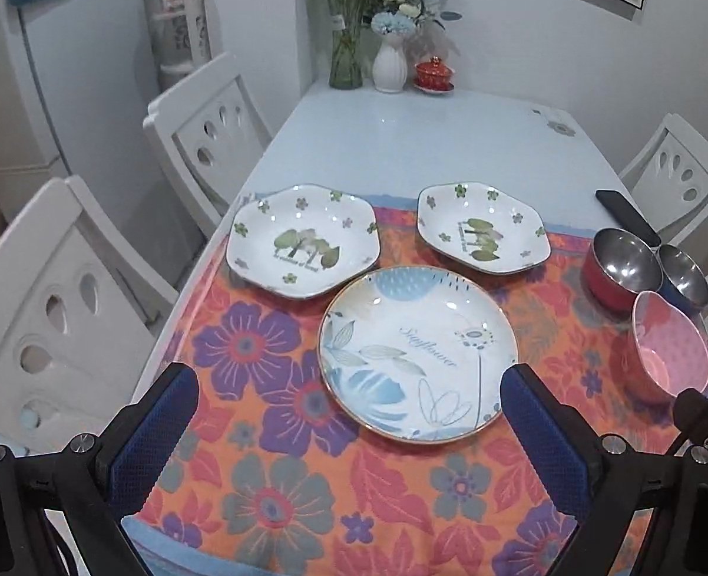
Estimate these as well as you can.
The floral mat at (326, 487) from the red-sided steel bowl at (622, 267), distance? 46.1cm
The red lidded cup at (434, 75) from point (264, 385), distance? 85.2cm
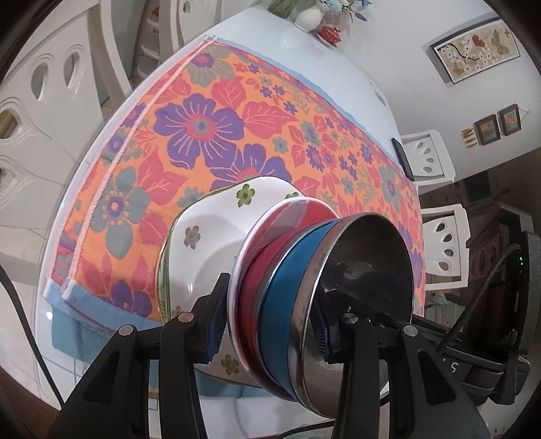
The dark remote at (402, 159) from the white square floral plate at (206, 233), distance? 69.7cm
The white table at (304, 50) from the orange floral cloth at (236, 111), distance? 46.8cm
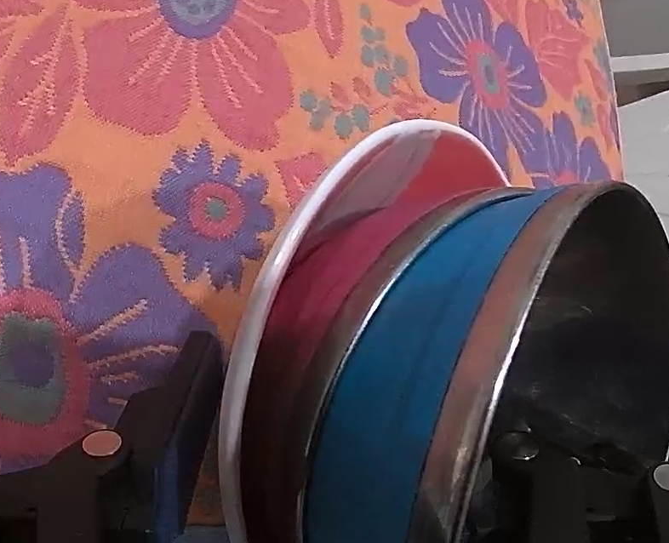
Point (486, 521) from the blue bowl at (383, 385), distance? 2.9cm
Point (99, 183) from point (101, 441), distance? 8.3cm
